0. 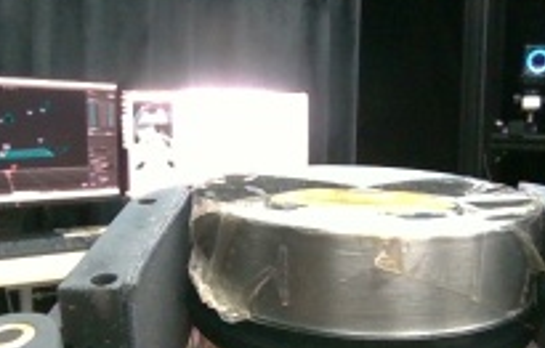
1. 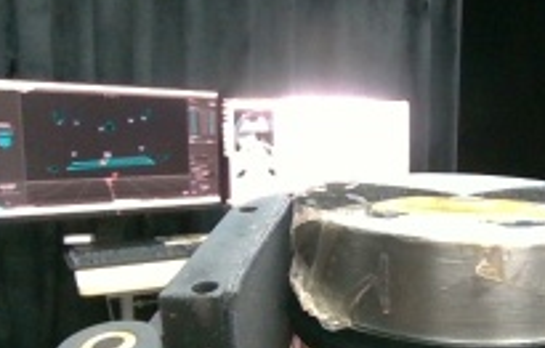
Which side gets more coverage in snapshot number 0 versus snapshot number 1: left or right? right
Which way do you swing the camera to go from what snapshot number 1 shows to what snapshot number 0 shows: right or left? right
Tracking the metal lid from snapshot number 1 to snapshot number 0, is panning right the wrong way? yes
